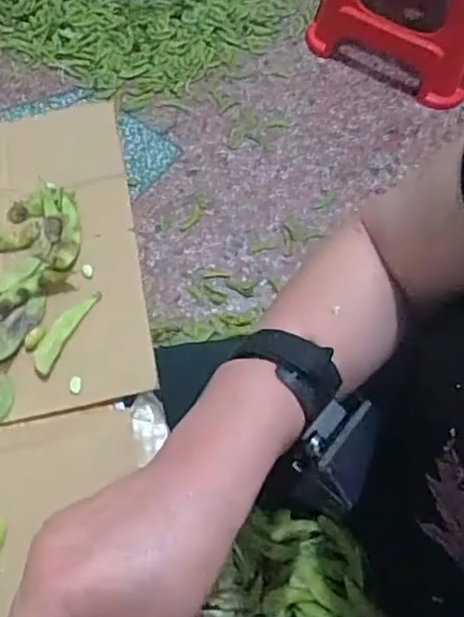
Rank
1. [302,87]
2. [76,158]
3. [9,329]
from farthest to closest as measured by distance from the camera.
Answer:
[302,87]
[76,158]
[9,329]

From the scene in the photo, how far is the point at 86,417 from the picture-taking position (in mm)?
380

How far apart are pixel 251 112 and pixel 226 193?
0.694 feet

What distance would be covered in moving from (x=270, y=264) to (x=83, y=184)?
0.78 metres

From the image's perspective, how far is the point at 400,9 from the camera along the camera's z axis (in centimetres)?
153.1

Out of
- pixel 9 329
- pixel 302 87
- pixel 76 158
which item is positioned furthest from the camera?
pixel 302 87

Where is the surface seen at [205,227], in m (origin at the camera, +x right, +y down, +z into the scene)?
(-0.053, -0.165, 1.212)

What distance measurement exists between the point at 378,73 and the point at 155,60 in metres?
0.51

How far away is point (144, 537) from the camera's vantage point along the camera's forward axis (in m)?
0.28

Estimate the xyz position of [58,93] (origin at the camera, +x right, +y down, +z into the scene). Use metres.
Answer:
(-0.387, -0.480, 1.292)

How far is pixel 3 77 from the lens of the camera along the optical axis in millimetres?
1292

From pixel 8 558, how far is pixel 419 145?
1173mm

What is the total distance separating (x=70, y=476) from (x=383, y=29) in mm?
1159

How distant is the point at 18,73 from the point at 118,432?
46.29 inches

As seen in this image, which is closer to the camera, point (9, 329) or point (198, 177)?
point (9, 329)

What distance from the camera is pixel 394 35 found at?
4.017 feet

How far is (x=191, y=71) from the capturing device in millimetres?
1334

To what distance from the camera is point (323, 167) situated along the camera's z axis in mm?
1259

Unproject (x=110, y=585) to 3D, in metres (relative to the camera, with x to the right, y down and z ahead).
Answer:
(-0.050, 0.112, 0.268)

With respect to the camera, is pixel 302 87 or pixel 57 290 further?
pixel 302 87

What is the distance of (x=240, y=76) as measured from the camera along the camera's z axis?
4.392ft

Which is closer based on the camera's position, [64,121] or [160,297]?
[64,121]

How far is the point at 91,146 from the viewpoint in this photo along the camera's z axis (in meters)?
0.44
